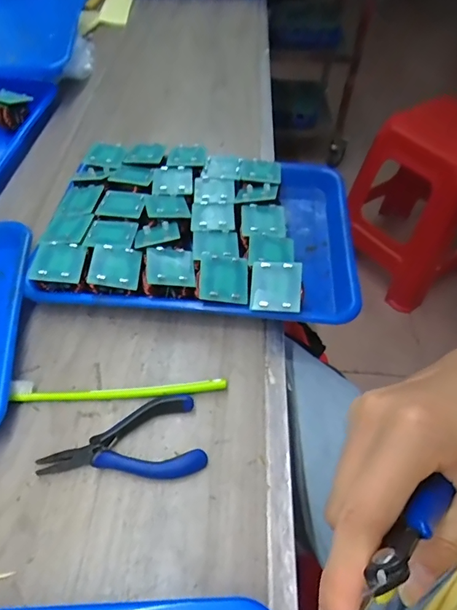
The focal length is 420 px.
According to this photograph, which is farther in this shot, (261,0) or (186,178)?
(261,0)

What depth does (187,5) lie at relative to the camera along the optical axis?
3.458ft

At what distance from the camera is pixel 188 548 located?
298mm

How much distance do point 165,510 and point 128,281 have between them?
19.6 cm

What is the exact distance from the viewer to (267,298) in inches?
15.01

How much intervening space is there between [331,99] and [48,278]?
2582mm

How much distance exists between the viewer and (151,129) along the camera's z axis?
0.673 meters

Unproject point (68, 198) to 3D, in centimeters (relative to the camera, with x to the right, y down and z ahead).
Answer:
(-17.8, -11.8, 47.1)

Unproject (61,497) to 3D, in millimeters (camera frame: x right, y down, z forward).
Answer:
(-125, 143, 315)

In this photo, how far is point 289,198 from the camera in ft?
1.799

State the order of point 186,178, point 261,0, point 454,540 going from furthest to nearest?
1. point 261,0
2. point 186,178
3. point 454,540

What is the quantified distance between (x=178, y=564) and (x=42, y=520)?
0.104 metres

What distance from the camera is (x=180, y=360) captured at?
39.3cm

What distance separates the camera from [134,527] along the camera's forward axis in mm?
304

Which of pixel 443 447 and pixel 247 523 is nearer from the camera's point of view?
pixel 443 447

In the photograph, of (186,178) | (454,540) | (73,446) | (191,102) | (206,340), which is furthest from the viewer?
(191,102)

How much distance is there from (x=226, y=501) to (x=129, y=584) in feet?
0.273

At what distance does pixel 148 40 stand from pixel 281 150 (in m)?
1.267

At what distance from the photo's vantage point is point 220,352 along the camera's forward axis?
0.400 metres

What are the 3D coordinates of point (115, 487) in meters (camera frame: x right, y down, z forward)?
(-0.086, 0.138, 0.320)

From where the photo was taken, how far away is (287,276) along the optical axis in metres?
0.387

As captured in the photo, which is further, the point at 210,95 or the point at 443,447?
the point at 210,95

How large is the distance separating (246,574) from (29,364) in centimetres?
25.2
